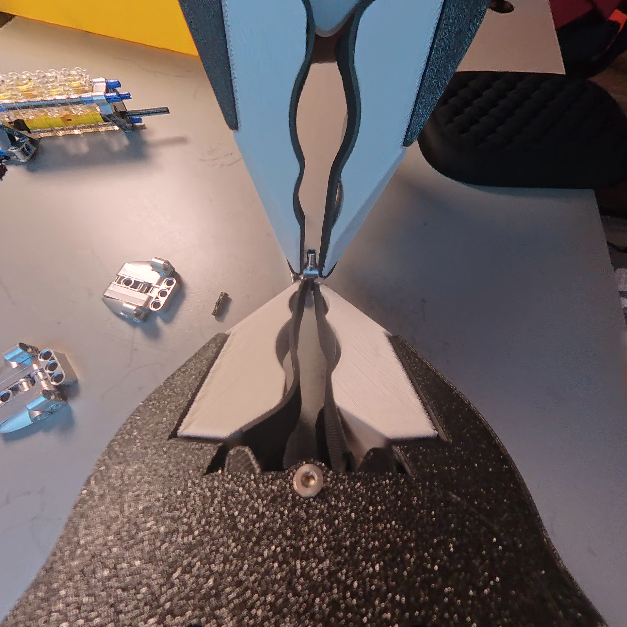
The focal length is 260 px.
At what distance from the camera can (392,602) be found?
0.126 ft

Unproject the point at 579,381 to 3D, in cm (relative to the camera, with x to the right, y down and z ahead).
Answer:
(16.0, 4.1, 15.8)

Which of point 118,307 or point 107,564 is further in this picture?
point 118,307

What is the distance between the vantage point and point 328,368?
5.58 inches

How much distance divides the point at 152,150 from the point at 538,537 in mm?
298

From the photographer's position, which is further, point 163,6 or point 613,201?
point 613,201

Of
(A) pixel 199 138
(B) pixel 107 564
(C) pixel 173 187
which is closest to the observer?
(B) pixel 107 564

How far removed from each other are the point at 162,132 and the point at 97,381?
0.682 ft

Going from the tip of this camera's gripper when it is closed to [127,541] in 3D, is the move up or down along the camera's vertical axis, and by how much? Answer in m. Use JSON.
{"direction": "down", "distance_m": 0.053}

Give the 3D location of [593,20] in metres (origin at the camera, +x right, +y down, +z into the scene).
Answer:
(0.691, -0.723, 0.649)

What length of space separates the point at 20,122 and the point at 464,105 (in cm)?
35.0

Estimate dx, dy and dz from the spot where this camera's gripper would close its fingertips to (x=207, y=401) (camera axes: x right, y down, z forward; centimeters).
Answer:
(-2.9, 3.8, -8.0)

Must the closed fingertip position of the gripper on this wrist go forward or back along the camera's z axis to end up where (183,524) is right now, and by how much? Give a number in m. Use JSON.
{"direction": "back", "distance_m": 0.107}

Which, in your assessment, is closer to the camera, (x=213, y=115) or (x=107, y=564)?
(x=107, y=564)

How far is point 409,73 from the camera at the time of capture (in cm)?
8.6

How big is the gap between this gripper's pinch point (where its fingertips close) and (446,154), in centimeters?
16.5

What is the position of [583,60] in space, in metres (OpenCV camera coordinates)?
(0.739, -0.692, 0.720)

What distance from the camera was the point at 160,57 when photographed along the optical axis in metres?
0.264

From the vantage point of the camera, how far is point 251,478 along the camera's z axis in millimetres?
52

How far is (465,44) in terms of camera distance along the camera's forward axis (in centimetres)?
8.3

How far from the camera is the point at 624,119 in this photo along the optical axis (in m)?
0.225

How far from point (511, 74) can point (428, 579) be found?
14.46 inches

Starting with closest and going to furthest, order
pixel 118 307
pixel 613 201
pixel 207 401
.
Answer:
pixel 207 401, pixel 118 307, pixel 613 201

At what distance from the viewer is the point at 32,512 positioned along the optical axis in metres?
0.125

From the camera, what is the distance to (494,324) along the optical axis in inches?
6.70

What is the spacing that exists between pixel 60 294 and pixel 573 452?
1.037ft

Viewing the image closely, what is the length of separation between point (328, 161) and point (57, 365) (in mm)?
232
